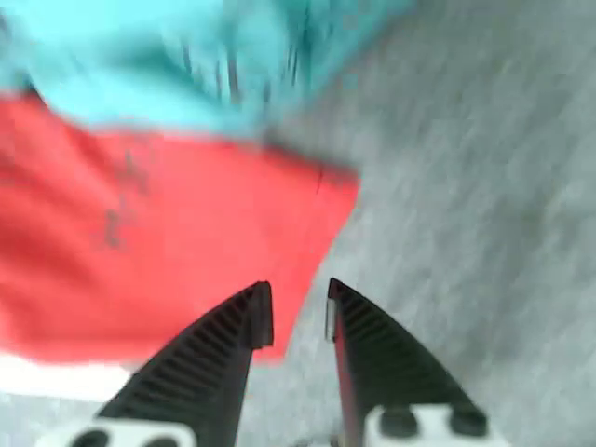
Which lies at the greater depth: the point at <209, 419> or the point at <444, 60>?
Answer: The point at <444, 60>
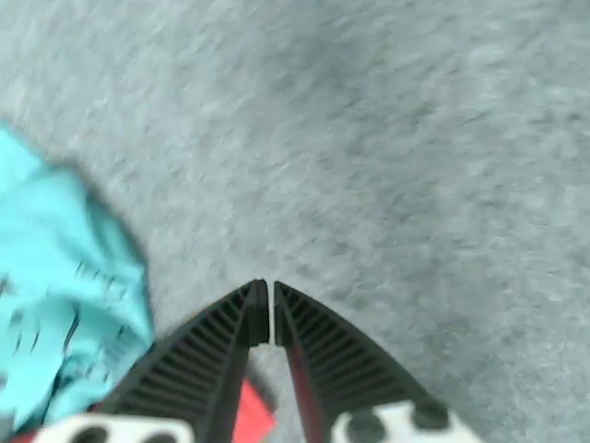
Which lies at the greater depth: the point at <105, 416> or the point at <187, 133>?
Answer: The point at <187, 133>
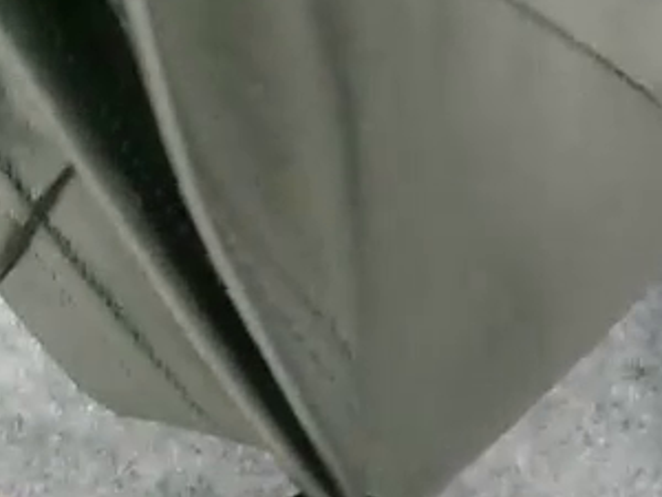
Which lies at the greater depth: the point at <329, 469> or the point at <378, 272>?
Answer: The point at <378, 272>
